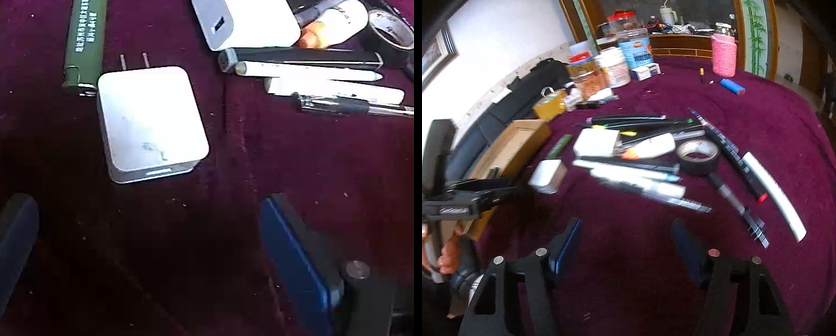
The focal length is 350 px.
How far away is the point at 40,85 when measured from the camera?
167 millimetres

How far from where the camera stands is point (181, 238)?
0.17 m

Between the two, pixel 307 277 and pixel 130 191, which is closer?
pixel 307 277

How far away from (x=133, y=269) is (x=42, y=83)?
10.7 centimetres

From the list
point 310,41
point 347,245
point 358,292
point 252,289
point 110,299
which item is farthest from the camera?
point 310,41

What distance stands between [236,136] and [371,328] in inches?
5.65

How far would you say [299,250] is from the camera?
3.62 inches

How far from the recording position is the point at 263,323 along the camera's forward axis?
6.76 inches

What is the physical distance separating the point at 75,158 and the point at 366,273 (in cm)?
13.8

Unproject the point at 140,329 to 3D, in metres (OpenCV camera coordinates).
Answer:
(-0.028, 0.077, 0.152)

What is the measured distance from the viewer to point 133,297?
0.507 ft

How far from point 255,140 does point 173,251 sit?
0.256 ft

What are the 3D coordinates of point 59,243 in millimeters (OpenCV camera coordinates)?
(-67, 37, 150)

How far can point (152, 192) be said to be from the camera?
0.17 metres

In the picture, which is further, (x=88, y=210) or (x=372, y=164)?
(x=372, y=164)

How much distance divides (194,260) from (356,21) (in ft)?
0.68

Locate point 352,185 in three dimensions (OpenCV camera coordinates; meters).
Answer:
(0.095, 0.015, 0.216)

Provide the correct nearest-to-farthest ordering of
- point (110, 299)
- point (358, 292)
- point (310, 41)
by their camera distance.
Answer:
point (358, 292) → point (110, 299) → point (310, 41)

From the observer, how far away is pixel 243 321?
0.554ft

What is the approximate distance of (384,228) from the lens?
21.6 centimetres

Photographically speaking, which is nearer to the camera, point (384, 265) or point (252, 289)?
point (252, 289)

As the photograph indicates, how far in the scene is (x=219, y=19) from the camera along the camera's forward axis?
186 mm
